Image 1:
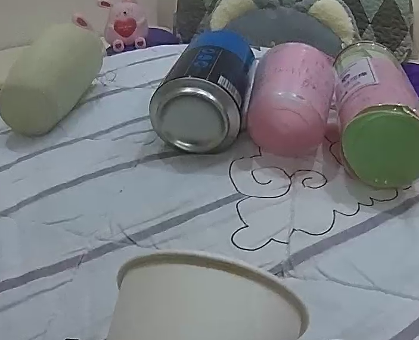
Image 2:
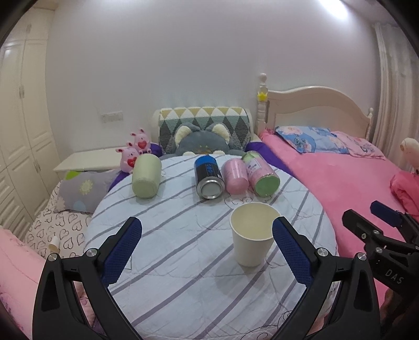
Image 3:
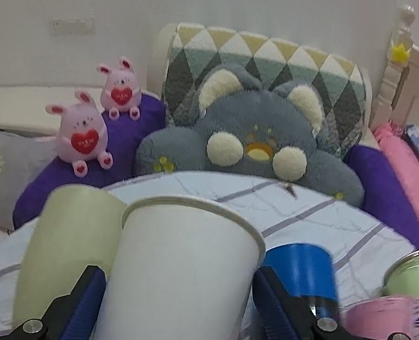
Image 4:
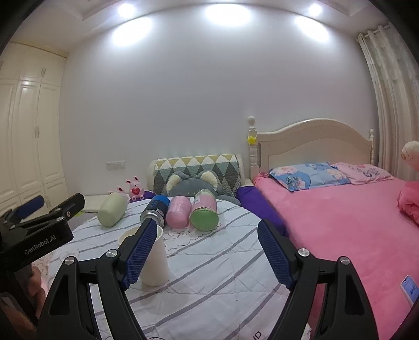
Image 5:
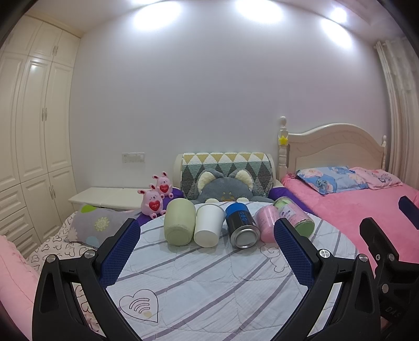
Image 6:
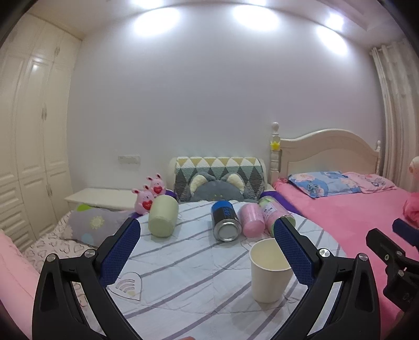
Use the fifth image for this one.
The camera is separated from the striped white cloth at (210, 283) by 22.2 centimeters.
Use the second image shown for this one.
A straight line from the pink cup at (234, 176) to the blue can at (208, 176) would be 6.1 centimeters long.
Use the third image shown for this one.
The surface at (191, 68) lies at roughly 83.4 centimeters from the camera.
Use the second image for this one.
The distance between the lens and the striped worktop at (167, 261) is 22.4 centimeters.
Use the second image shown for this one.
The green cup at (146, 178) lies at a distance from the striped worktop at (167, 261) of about 19.1 centimeters.
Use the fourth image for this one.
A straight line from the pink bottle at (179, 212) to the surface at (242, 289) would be 23.3 centimeters long.
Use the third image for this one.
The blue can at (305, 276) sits 16.2 centimeters from the camera.
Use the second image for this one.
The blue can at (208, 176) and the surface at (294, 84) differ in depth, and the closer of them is the blue can at (208, 176).
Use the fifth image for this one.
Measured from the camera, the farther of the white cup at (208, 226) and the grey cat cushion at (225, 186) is the grey cat cushion.
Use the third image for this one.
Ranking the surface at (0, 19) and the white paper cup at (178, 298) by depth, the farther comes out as the surface at (0, 19).
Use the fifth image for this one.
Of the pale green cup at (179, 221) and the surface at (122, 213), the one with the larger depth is the surface at (122, 213).
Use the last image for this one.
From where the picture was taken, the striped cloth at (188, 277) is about 23.1 centimeters away.
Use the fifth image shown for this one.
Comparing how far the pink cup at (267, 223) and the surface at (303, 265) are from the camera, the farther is the pink cup at (267, 223).
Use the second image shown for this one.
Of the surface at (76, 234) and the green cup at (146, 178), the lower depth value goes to the green cup at (146, 178).
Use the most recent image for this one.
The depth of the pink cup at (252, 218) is 34.6 centimeters.
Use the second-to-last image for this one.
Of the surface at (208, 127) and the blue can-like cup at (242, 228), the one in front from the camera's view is the blue can-like cup at (242, 228).
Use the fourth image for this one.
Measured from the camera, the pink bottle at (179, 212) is 37.5 centimeters away.
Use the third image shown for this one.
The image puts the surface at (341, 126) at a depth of 82.0 centimeters.
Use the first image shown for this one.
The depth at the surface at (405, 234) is 19.8 centimeters.
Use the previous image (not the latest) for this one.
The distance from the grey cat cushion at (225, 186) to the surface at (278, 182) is 48.4 centimeters.
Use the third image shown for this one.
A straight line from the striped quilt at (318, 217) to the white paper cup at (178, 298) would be 24.8 centimeters long.
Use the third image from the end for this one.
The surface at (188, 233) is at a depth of 36.5 centimeters.
